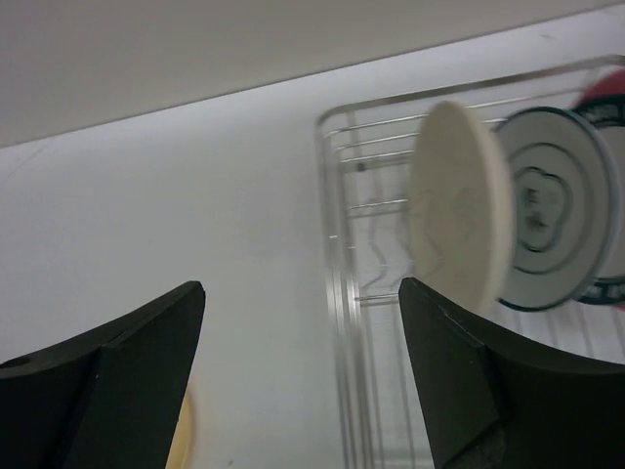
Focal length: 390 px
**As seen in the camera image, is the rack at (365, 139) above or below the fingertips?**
The rack at (365, 139) appears above the fingertips in the camera image.

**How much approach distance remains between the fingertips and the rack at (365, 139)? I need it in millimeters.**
338 mm.

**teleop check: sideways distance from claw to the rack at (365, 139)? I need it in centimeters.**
Probably 7.3 cm right.

